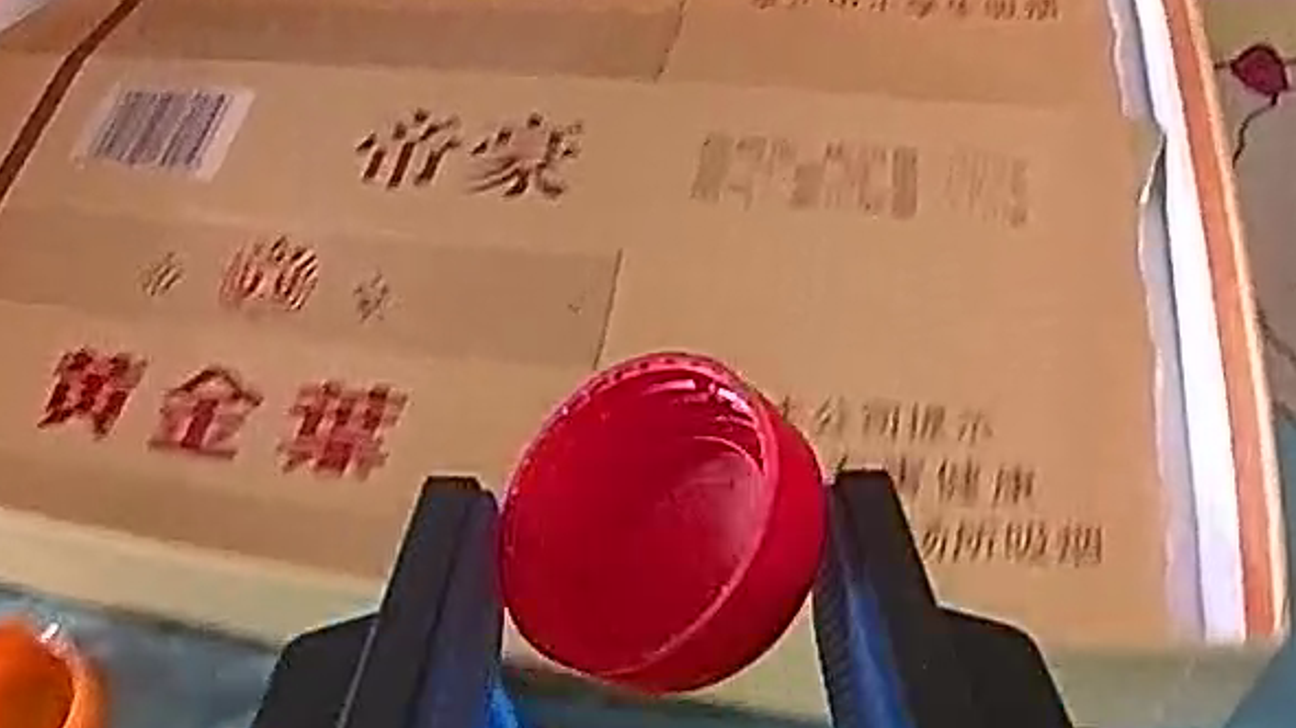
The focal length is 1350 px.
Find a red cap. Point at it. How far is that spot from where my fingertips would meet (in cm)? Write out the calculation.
Where the fingertips would meet: at (675, 538), depth ≈ 12.9 cm
Red cap: at (658, 538), depth ≈ 11.0 cm
Forward = object depth - fingertip depth = 11.0 - 12.9 = -1.9 cm
Right of the fingertips ≈ -0.2 cm
Down from the fingertips ≈ -0.6 cm
Distance = √(forward² + right² + down²) = √((-1.9)² + (-0.2)² + (-0.6)²) = 2.0 cm
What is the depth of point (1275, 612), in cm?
16.6
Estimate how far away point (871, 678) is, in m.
0.086
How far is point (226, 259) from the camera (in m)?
0.271
